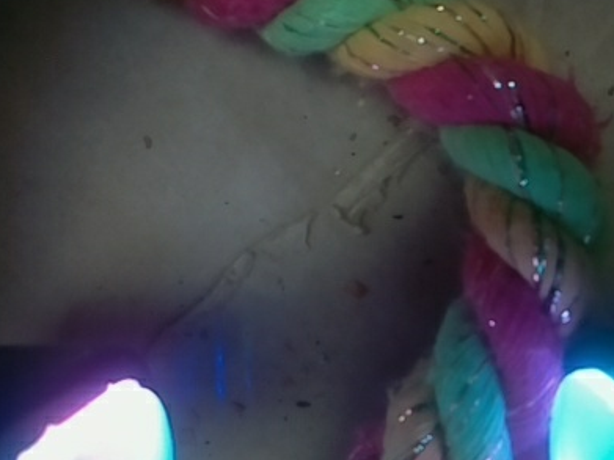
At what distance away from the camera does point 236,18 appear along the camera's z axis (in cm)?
8.5

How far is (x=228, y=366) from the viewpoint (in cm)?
9.7

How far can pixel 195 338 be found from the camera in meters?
0.096

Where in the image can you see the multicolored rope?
[484,153]

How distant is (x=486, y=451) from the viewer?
7.8 cm

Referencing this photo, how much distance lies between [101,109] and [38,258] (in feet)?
0.097

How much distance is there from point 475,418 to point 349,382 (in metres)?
0.026

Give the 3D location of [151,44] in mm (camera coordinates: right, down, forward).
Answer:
(-28, -33, 92)

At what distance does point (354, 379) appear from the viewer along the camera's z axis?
9.7 cm

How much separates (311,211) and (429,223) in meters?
0.022

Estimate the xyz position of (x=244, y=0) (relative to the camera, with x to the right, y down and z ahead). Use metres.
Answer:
(-0.010, -0.037, 0.083)

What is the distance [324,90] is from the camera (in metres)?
0.093

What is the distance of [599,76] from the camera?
93 mm

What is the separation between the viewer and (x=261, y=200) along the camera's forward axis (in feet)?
0.310

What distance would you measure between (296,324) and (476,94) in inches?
2.00
